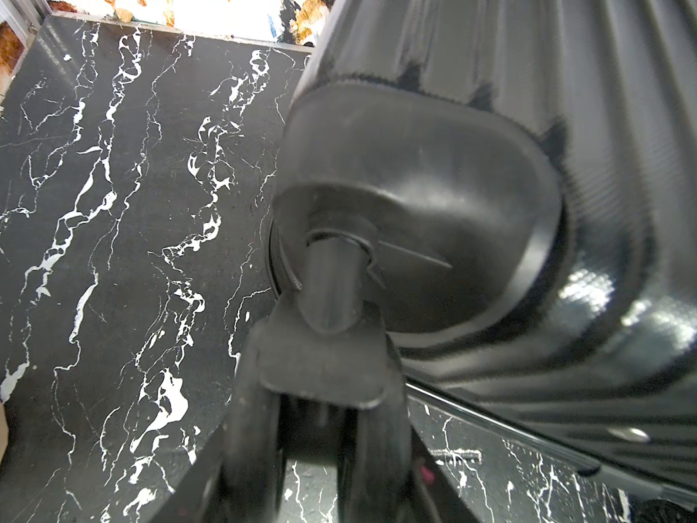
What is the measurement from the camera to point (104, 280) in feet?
0.80

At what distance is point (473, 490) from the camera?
260 millimetres

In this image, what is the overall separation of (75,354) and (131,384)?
0.05 m

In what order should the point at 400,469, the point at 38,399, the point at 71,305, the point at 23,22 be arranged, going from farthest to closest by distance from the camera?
the point at 23,22
the point at 71,305
the point at 38,399
the point at 400,469

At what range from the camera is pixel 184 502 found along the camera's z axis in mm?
52

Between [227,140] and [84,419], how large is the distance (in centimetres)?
27.6

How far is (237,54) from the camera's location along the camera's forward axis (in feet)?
1.20

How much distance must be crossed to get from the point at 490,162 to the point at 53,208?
36.7cm

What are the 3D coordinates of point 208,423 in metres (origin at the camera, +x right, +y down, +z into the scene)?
(-0.114, 0.122, 0.227)

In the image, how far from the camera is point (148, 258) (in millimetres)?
257

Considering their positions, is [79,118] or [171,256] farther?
[79,118]

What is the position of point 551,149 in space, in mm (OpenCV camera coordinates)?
(44, -23, 69)

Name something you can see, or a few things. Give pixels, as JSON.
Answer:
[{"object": "caster", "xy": [326, 290]}]

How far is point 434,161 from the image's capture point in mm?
67

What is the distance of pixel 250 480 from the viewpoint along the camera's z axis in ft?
0.20

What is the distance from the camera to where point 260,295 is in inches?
10.66

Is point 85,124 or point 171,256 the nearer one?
point 171,256

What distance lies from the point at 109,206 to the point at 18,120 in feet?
0.48
